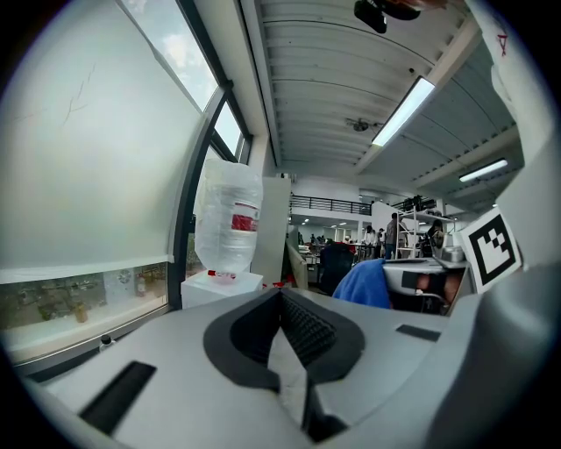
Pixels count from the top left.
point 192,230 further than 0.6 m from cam yes
